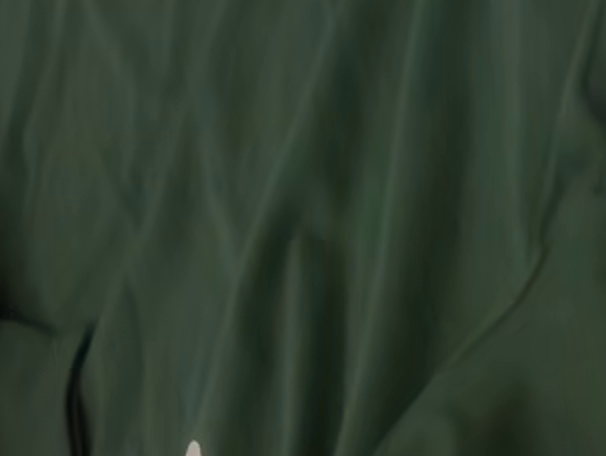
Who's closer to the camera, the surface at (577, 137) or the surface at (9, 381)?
surface at (577, 137)

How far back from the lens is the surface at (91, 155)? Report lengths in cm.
50.0

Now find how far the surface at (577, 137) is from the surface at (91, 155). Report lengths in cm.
28.0

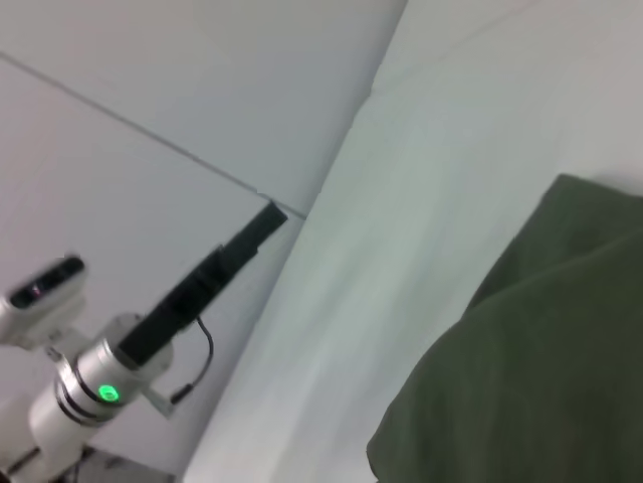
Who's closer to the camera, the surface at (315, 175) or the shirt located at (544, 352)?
shirt located at (544, 352)

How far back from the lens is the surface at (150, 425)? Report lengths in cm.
83.8

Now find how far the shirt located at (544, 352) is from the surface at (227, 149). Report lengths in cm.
66.9

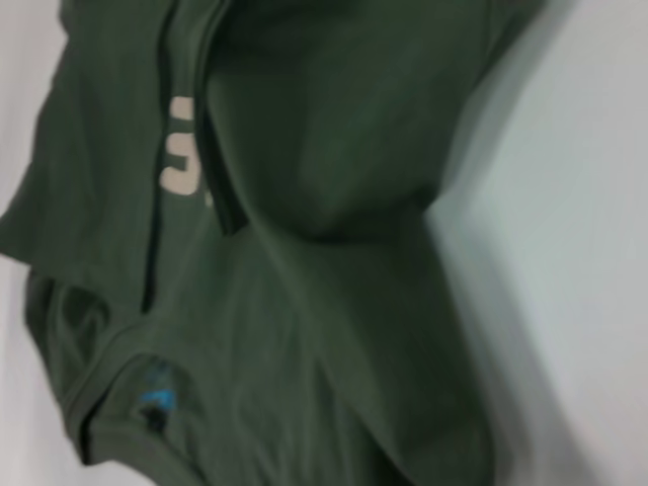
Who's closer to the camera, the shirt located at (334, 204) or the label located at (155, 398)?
shirt

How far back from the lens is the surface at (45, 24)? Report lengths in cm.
51.1

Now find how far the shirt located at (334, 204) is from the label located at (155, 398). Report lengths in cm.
18.4

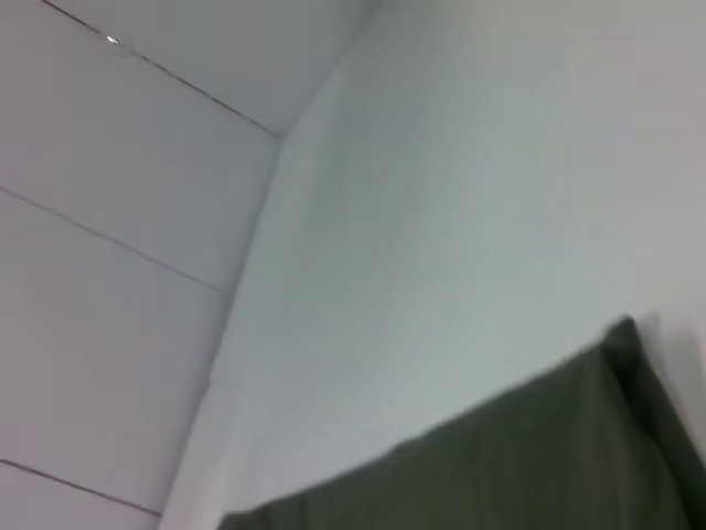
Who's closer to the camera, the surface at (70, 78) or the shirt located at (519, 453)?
shirt located at (519, 453)

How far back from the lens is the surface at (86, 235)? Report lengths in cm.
113.1

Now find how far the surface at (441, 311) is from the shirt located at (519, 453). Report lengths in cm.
16.6

